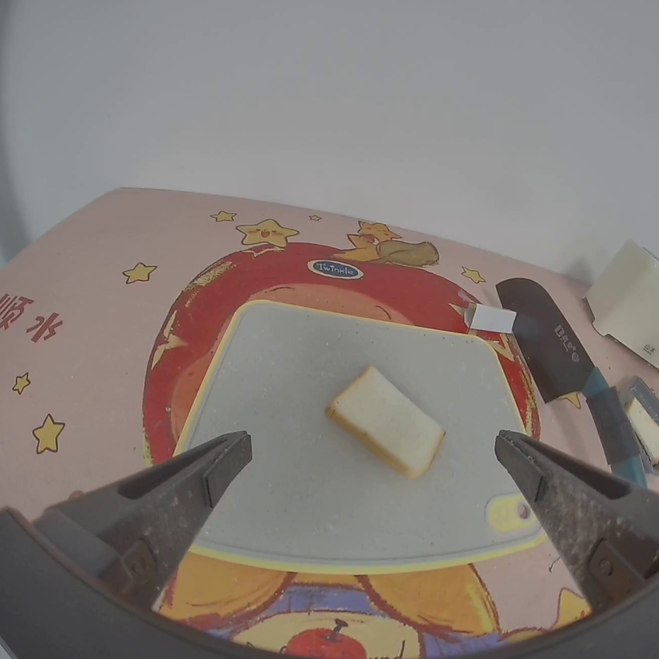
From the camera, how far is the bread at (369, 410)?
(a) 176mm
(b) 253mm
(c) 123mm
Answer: (a)
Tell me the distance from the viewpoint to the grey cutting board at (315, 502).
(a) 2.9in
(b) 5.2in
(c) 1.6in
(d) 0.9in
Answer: (b)
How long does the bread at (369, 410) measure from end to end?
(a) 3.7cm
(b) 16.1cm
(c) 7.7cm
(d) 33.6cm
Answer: (c)
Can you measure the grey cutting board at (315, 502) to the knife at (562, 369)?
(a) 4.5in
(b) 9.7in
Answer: (b)
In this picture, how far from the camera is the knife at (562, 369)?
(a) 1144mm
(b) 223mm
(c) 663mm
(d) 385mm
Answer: (b)
